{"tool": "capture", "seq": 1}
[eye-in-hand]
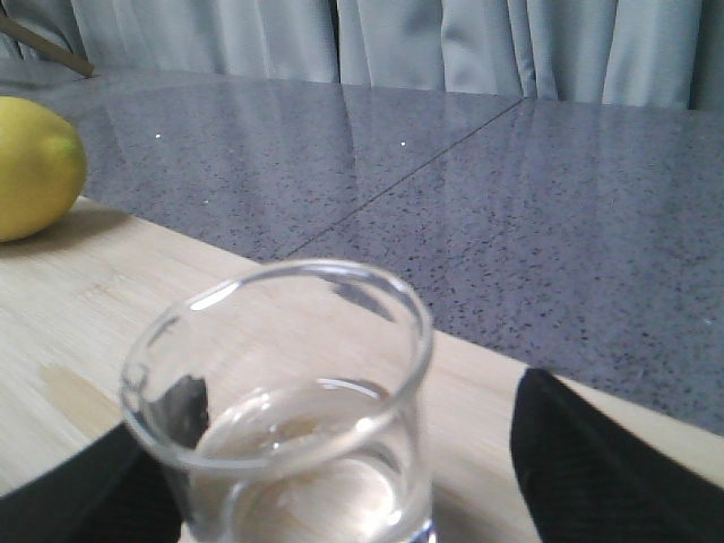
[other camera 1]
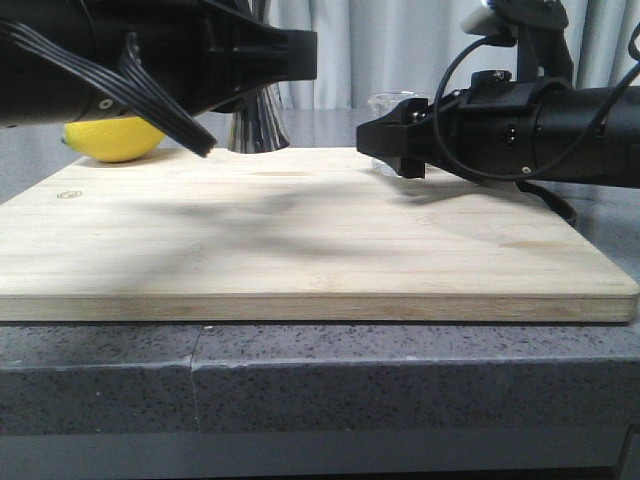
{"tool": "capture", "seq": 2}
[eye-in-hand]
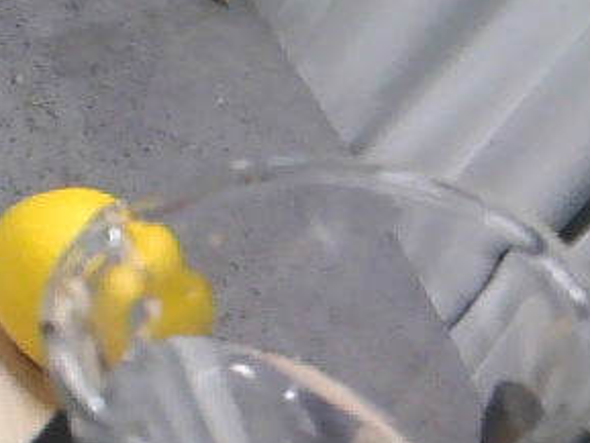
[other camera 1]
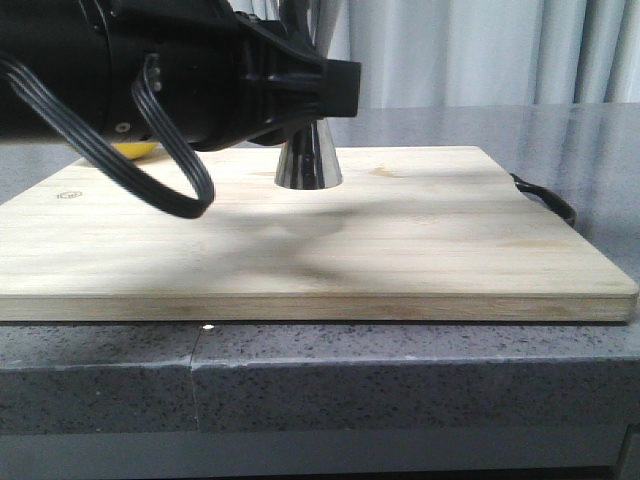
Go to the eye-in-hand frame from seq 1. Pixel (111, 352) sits 7.4in from the camera.
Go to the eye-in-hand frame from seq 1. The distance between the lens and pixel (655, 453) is 3.3in.
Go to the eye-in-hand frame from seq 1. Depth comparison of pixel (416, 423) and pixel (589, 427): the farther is pixel (416, 423).
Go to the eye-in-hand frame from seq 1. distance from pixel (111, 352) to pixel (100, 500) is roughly 5.1in
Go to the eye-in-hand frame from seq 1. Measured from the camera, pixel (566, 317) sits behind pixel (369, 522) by 4.8in.
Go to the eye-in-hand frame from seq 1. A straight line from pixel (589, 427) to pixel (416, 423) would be 1.8in long.
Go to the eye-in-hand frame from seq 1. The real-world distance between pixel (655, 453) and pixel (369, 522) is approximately 1.7in.
